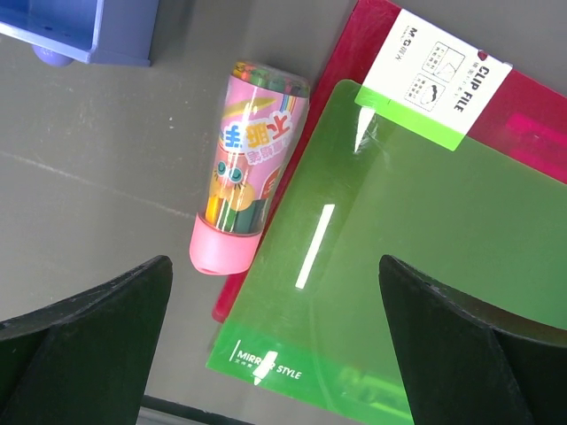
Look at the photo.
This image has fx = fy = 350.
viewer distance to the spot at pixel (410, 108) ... 20.6 cm
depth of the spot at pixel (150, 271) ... 12.4 cm
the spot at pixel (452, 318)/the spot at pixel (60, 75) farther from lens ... The spot at pixel (60, 75)
